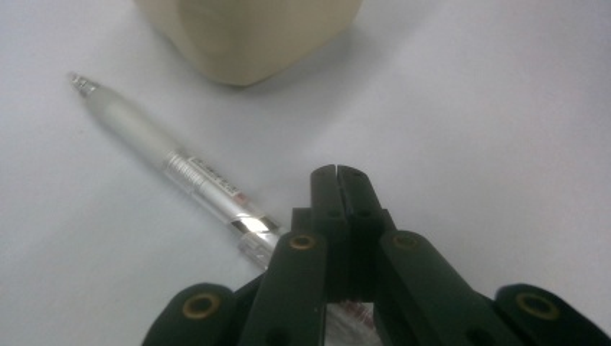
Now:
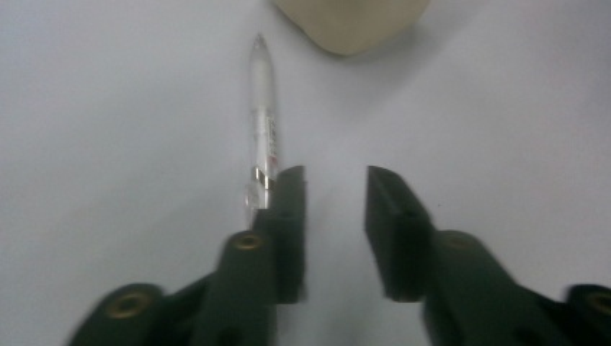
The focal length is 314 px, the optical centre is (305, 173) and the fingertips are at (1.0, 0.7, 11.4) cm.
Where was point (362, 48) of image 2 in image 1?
[267, 74]
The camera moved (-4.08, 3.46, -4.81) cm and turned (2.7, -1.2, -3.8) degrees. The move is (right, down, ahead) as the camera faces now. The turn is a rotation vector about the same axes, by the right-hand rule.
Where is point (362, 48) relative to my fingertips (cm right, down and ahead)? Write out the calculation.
Same point in image 1: (267, 74)
Lens distortion: small
Without the rotation = (267, 74) rotated by (-2.7, 1.2, 3.8) degrees = (280, 88)
Shift in x = 280 - 362 = -82 px
Pixels from centre = 280 - 305 = -25 px
Depth = (focal length * move right - pixels from centre * move ahead) / shift = (314 * (-4.08) - (-25) * (-4.81)) / (-82) = (-1281.12 - 120.25) / (-82) = -1401.37 / (-82) = 17.1 cm
Right of the camera = (x - centre x) * depth / focal length = (362 - 305) * 17.1 / 314 = 3.1 cm
Down from the camera = (y - centre y) * depth / focal length = (48 - 173) * 17.1 / 314 = -6.8 cm
Offset = (right, down, depth) - fingertips = (3.1, -6.8, 17.1) - (1.0, 0.7, 11.4) = (2.1, -7.5, 5.7) cm
Would closing now pinch that exact spot? no
